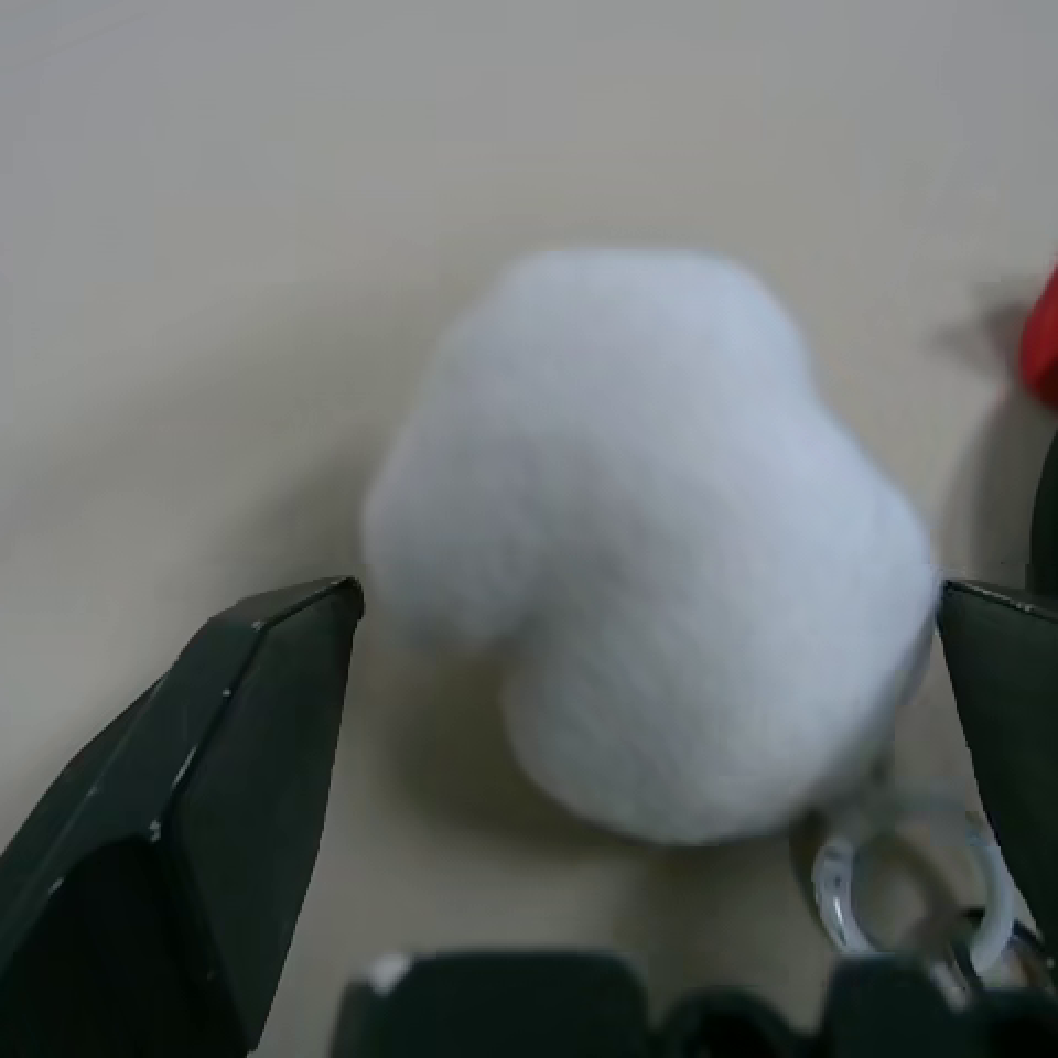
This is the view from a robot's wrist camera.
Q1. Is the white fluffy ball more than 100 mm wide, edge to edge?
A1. nope

